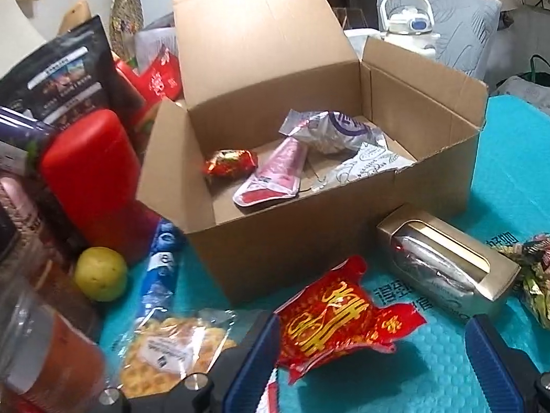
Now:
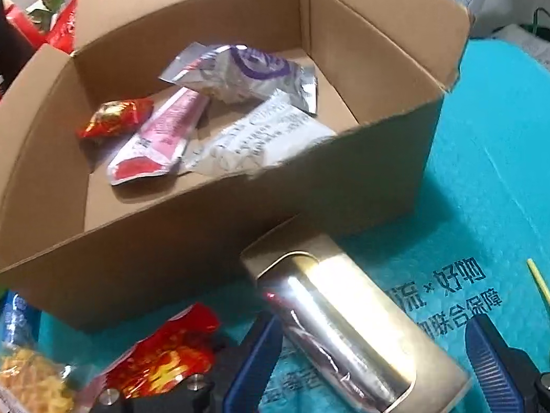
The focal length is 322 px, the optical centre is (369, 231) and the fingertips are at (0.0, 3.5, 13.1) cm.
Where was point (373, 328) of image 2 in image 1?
[466, 246]
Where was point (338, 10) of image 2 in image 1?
[393, 84]
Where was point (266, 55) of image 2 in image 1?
[351, 119]
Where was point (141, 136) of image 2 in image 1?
[258, 175]
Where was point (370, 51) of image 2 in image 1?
[421, 110]
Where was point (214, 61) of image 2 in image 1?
[318, 122]
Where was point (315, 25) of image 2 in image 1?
[375, 97]
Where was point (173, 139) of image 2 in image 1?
[289, 177]
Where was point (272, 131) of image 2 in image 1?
[379, 163]
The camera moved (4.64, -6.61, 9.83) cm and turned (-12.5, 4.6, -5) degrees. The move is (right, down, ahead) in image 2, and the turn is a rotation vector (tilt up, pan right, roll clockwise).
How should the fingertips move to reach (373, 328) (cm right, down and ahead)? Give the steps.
Match in image 1: (466, 246)
Lens distortion: small
Without the rotation = (466, 246) rotated by (12.5, -4.6, 5) degrees = (441, 183)
Parallax in y = 183 − 328 = -145 px
Pixels from centre = 183 − 231 = -48 px
Depth = (focal length × move down − pixels from centre × move ahead) / parallax = (322 × (-6.61) − (-48) × 9.83) / (-145) = (-2128.42 − (-471.84)) / (-145) = -1656.58 / (-145) = 11.4 cm
Right of the camera = (x − centre x) × depth / focal length = (373 − 369) × 11.4 / 322 = 0.1 cm
Down from the camera = (y − centre y) × depth / focal length = (328 − 231) × 11.4 / 322 = 3.4 cm
Offset = (right, down, depth) − fingertips = (0.1, 3.4, 11.4) − (0.0, 3.5, 13.1) = (0.1, -0.1, -1.7) cm
Between the fingers? yes
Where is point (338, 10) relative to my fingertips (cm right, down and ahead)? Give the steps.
Match in image 1: (393, 84)
Lens distortion: too large to triangulate
Estimated depth ≈ 18.8 cm
Right of the camera ≈ -2.2 cm
Down from the camera ≈ -15.7 cm
Offset = (right, down, depth) − fingertips = (-2.2, -15.7, 18.8) − (0.0, 3.5, 13.1) = (-2.2, -19.2, 5.7) cm
Between the fingers? no
